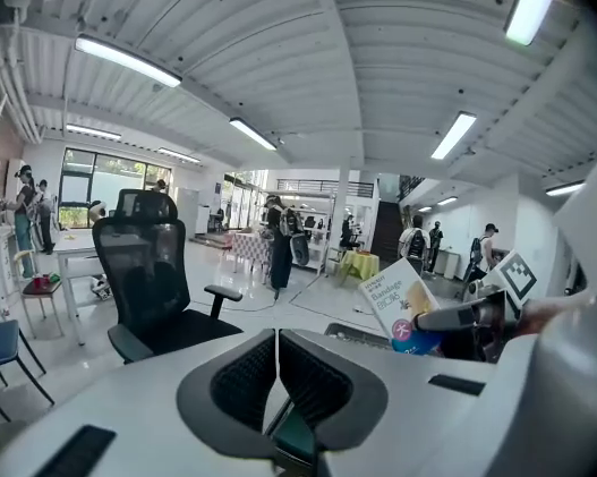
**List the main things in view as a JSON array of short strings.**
["office chair", "box", "gripper", "people", "tables", "ceiling lights", "windows", "square black-and-white marker"]

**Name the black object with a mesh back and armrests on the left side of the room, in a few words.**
an office chair

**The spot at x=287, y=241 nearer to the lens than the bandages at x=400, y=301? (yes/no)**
no

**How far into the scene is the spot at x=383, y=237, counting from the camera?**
515 centimetres

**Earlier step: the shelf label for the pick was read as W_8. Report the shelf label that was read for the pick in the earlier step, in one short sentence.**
The shelf label was read as W_8.

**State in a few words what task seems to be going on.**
handling a box of bandages

